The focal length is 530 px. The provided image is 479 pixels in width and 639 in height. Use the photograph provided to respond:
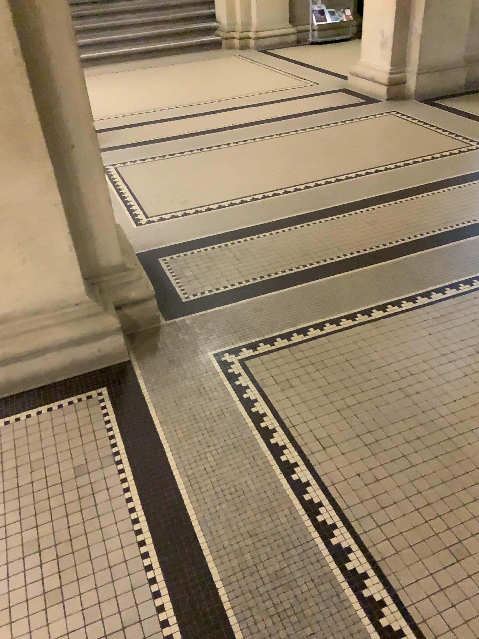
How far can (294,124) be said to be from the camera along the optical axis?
192 inches

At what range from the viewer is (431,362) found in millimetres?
2078

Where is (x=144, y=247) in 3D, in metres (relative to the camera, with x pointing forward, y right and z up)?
(3.07, -0.54, 0.38)

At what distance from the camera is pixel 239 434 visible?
6.05ft

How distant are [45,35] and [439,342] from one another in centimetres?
184

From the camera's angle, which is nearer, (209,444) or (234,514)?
(234,514)

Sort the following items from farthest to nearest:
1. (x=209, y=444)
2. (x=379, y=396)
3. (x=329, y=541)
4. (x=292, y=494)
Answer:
(x=379, y=396), (x=209, y=444), (x=292, y=494), (x=329, y=541)

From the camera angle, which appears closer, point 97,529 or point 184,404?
point 97,529

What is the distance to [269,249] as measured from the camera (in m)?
2.95

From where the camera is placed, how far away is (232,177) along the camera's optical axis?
387cm

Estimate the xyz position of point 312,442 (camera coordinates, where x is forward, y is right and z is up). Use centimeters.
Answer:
(179, 25, -43)

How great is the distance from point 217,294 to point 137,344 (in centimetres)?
50

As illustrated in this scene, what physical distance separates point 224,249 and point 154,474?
1.54 meters

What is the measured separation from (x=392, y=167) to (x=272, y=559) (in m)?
3.12

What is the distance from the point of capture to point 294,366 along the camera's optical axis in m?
2.12

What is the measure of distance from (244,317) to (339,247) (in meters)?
0.82

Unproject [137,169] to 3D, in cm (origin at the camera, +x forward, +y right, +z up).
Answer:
(411, -78, 110)

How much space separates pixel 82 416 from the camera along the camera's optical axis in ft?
6.43

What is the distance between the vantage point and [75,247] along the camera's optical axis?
2.10m

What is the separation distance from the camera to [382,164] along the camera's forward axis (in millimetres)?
3893

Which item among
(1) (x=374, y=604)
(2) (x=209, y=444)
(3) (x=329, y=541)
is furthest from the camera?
(2) (x=209, y=444)

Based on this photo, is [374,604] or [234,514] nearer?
[374,604]

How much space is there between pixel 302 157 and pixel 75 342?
2.68 m
